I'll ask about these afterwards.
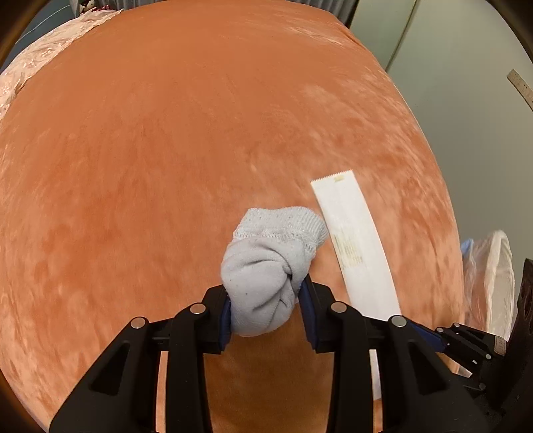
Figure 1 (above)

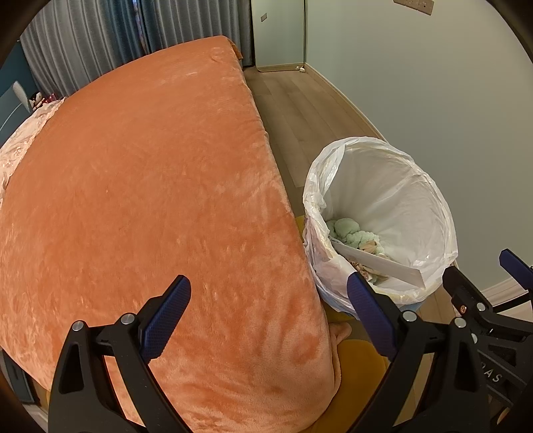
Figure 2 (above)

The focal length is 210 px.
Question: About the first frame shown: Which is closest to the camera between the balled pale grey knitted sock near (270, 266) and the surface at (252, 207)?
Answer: the balled pale grey knitted sock near (270, 266)

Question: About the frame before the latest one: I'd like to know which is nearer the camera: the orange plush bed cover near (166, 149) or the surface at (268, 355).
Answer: the surface at (268, 355)

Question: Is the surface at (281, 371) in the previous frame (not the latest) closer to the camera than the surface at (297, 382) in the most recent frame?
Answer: yes

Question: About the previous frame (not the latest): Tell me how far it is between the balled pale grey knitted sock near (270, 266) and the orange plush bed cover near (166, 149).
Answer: approximately 15.7 centimeters

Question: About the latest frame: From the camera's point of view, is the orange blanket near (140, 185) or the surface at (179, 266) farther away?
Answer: the orange blanket near (140, 185)

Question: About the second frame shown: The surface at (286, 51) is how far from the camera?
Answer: approximately 153.6 centimeters

